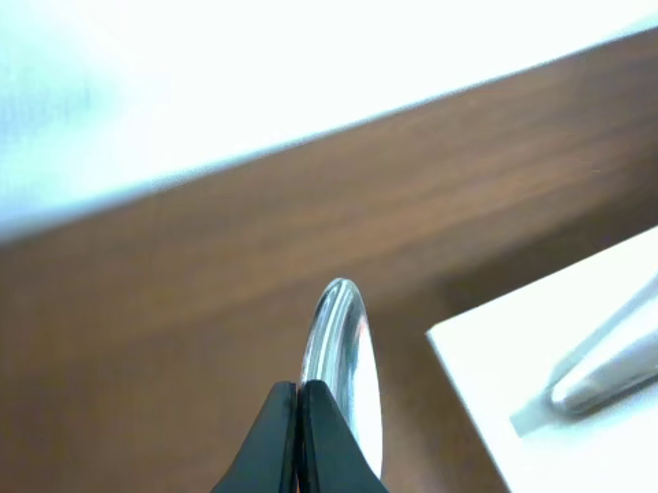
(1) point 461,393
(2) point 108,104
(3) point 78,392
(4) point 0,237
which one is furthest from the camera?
(4) point 0,237

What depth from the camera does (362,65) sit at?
1.367 feet

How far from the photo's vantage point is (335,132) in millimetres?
481

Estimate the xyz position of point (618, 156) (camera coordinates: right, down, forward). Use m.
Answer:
(0.294, -0.091, 0.466)

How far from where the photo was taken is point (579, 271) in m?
0.363

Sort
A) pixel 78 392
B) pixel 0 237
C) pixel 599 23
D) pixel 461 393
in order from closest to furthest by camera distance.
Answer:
pixel 461 393, pixel 78 392, pixel 0 237, pixel 599 23

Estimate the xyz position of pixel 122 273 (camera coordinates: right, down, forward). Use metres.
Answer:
(-0.198, 0.026, 0.416)

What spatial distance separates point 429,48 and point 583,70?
0.679ft

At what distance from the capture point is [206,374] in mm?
377

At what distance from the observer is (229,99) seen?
391 millimetres

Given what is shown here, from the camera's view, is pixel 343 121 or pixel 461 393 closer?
pixel 461 393

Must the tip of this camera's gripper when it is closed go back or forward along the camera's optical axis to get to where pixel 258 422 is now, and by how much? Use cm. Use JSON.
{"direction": "back", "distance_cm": 2.2}

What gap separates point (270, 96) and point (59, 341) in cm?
29.6

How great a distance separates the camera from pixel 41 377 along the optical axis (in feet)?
1.233

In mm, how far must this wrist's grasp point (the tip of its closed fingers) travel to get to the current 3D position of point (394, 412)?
295

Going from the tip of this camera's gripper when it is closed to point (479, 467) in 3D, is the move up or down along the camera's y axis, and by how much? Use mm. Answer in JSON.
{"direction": "down", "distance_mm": 138}

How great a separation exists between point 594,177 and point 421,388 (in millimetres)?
278

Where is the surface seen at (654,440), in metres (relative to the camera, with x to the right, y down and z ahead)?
(0.251, 0.150, 0.355)

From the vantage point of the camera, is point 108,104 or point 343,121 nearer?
point 108,104

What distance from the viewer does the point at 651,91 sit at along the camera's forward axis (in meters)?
0.501

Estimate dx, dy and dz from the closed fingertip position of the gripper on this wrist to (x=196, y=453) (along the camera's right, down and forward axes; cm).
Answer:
(-10.1, 13.4, 25.7)

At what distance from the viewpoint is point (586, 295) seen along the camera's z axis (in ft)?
1.317

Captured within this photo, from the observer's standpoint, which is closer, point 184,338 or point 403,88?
point 184,338

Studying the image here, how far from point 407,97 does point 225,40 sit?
219 mm

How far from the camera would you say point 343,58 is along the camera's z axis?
401mm

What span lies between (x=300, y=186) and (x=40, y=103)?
23.5cm

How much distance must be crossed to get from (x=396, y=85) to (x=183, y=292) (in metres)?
0.296
